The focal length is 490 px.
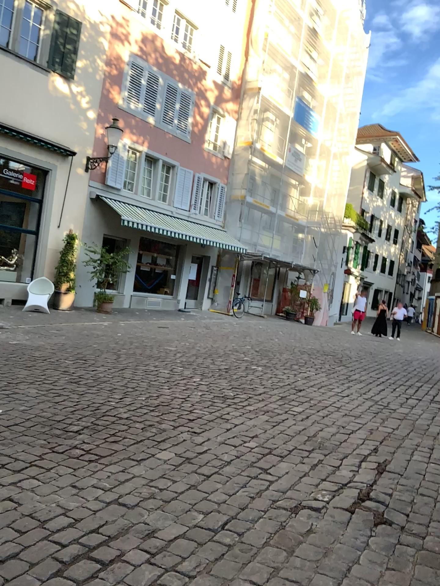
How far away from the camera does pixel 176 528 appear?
250 cm

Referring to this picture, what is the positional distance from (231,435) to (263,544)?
5.85ft

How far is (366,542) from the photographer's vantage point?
2.51 m

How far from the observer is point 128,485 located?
117 inches

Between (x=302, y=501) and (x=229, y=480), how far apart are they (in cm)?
50

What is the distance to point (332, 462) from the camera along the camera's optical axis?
3686 mm

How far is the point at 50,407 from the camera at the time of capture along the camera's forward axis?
4.48m

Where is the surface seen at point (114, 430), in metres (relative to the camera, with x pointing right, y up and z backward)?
(-0.86, -1.18, -4.01)

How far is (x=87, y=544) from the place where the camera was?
2293 millimetres

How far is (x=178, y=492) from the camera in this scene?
2.94 meters

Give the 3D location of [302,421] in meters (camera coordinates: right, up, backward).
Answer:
(0.82, -1.33, -4.84)

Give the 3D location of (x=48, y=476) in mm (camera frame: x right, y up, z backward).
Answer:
(-1055, -1170, -3020)

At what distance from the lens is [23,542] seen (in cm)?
228

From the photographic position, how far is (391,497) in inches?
123
